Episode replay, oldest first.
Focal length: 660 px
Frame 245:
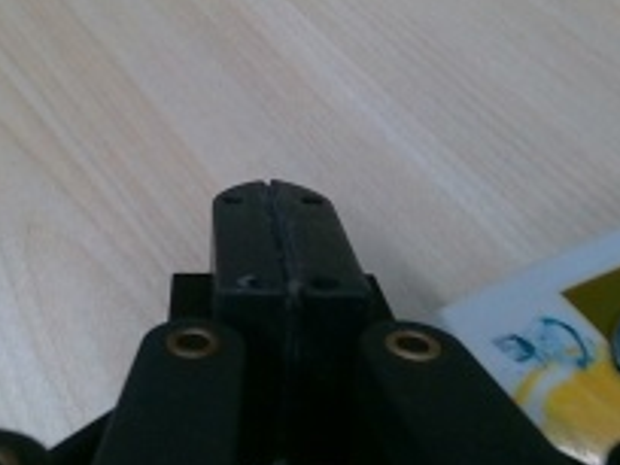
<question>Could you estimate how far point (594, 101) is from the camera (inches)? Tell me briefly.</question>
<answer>Point (594, 101) lies at roughly 5.5 in from the camera.</answer>
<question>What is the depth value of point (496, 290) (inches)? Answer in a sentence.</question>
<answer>The estimated depth of point (496, 290) from the camera is 5.0 in.</answer>
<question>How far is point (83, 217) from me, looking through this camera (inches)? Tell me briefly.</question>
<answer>The range from the camera to point (83, 217) is 5.4 in.</answer>
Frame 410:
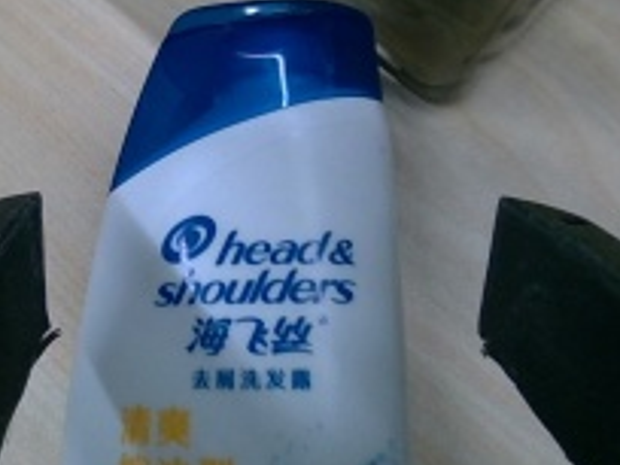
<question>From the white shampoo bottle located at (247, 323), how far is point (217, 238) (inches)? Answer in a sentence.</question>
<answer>The segment joining the white shampoo bottle located at (247, 323) and point (217, 238) has a length of 0.6 in.</answer>
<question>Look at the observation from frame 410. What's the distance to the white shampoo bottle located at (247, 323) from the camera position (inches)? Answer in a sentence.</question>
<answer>From the look of it, the white shampoo bottle located at (247, 323) is 4.2 in from the camera.</answer>
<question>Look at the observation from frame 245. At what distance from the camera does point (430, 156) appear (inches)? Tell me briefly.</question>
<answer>The distance from the camera to point (430, 156) is 5.4 in.</answer>
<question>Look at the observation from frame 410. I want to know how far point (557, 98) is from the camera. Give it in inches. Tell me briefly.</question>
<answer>Point (557, 98) lies at roughly 6.3 in from the camera.</answer>
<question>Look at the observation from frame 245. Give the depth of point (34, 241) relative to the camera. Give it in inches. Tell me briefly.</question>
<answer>Point (34, 241) lies at roughly 5.4 in from the camera.</answer>
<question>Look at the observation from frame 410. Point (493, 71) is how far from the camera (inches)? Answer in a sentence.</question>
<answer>From the look of it, point (493, 71) is 6.3 in from the camera.</answer>
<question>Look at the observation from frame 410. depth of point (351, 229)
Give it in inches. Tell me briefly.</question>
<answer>The camera is separated from point (351, 229) by 4.5 in.</answer>
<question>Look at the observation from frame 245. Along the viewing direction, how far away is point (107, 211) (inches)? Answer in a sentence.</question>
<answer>From the look of it, point (107, 211) is 5.4 in from the camera.</answer>
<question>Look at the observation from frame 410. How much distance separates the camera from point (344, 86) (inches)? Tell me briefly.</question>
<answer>The camera's distance to point (344, 86) comes out to 4.7 in.</answer>
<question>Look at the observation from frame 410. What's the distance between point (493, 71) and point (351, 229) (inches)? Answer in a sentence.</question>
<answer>A straight line from point (493, 71) to point (351, 229) would be 2.8 in long.</answer>
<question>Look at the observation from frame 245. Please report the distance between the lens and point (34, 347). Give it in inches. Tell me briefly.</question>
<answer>The distance from the camera to point (34, 347) is 5.0 in.</answer>
